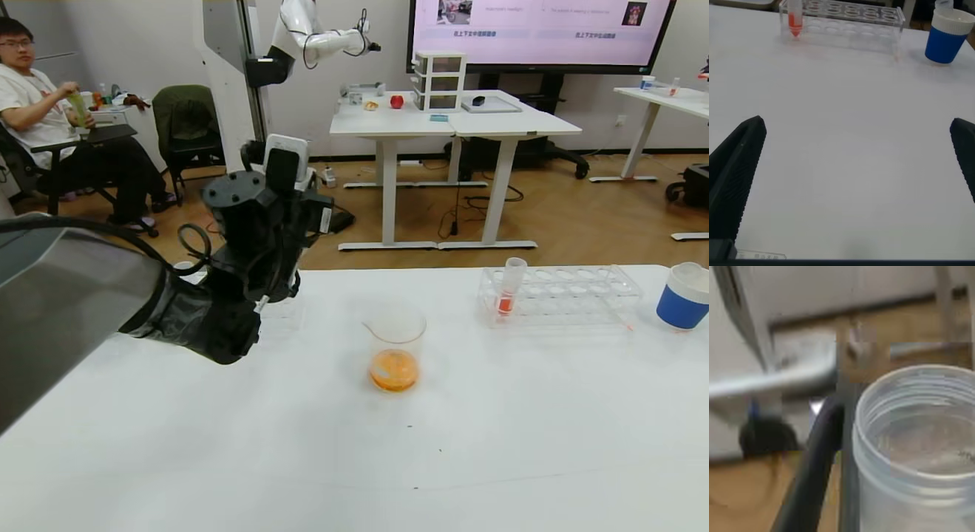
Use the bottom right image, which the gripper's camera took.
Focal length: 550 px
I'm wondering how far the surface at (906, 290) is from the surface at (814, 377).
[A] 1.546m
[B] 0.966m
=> [A]
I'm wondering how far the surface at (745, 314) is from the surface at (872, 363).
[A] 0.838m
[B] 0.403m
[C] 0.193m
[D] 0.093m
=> [A]
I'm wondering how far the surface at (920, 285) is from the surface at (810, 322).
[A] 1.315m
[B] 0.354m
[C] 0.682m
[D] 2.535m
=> [C]
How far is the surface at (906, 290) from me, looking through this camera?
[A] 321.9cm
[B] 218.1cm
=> [A]
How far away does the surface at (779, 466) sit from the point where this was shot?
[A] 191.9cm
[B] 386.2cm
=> [A]
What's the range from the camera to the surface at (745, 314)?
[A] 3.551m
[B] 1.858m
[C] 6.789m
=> [B]
